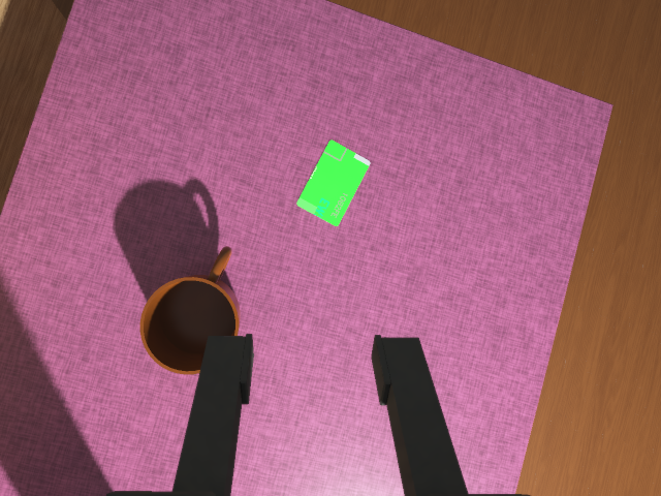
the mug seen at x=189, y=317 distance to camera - 44.8 centimeters
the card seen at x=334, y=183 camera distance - 48.8 centimeters
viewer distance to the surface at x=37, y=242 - 42.4 centimeters
